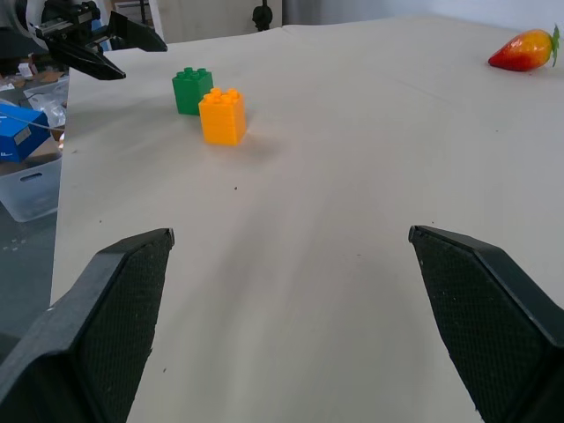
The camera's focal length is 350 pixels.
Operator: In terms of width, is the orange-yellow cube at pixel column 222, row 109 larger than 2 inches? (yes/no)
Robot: no
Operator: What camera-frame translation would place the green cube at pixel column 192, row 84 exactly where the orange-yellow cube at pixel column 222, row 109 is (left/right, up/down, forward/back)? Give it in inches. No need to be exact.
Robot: right: 2, down: 2 and back: 2
